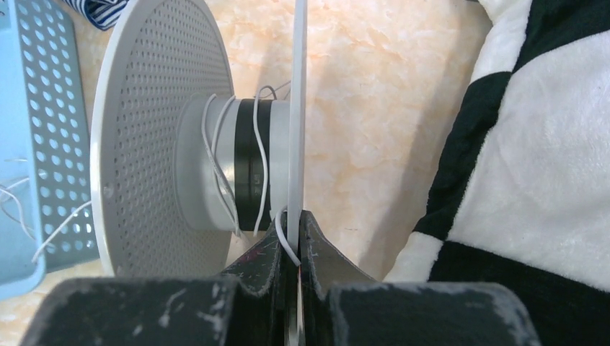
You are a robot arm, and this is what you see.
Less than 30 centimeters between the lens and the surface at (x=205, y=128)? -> Yes
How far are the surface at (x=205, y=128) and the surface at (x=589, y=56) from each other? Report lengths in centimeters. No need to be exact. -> 23 centimeters
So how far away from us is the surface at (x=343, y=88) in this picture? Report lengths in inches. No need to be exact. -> 13 inches
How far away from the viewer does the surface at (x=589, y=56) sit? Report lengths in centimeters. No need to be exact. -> 19 centimeters
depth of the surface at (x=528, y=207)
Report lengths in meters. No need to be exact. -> 0.18 meters
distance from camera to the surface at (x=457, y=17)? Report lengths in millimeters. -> 340 millimeters
